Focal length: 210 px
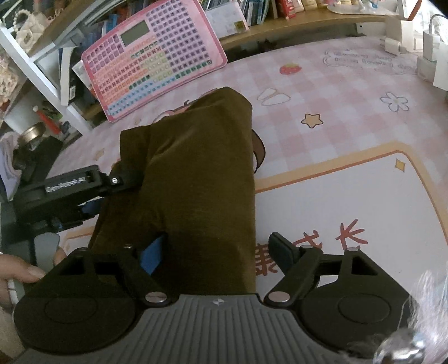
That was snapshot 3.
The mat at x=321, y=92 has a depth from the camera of 230 millimeters.
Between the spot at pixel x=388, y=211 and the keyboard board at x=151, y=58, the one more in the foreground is the spot at pixel x=388, y=211.
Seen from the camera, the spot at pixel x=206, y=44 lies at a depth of 354 millimeters.
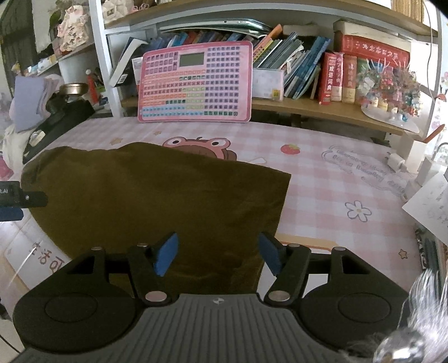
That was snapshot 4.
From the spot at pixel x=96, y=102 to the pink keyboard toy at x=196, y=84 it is 462 millimeters.
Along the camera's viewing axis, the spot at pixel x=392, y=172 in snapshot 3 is 141 millimeters out.
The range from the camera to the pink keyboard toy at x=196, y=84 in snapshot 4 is 478 millimeters.
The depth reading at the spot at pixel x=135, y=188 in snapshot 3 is 195 millimeters.
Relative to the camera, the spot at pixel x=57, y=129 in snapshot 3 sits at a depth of 545 millimeters.
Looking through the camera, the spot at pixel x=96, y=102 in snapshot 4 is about 669 millimeters away.
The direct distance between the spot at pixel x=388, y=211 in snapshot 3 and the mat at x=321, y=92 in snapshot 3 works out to 176 millimeters.
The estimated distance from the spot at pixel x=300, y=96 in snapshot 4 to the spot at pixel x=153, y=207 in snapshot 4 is 470 millimeters.
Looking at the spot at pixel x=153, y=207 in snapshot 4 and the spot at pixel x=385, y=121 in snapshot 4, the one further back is the spot at pixel x=385, y=121 in snapshot 4.
